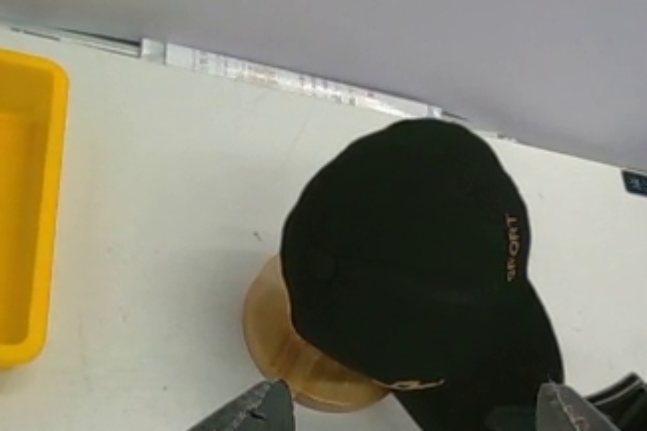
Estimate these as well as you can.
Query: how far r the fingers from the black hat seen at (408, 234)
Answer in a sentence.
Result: The gap from the gripper tips to the black hat seen at (408, 234) is around 13.8 inches.
